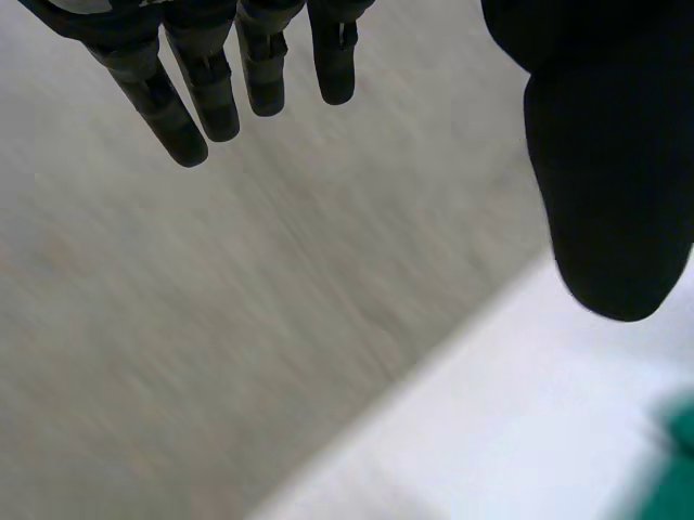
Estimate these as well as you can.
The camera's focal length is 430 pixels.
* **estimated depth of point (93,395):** 44.5 centimetres
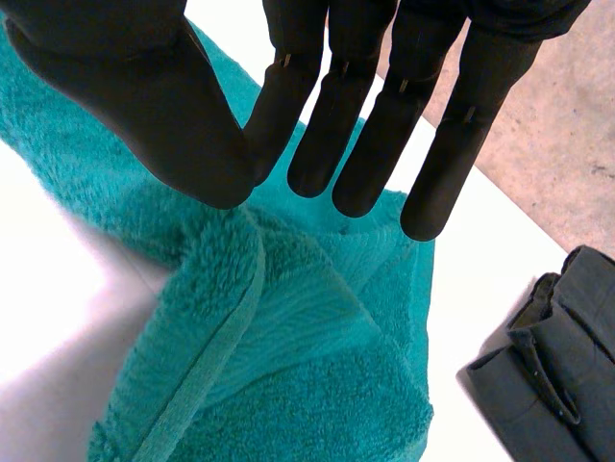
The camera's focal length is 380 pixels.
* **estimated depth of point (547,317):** 25.4 centimetres
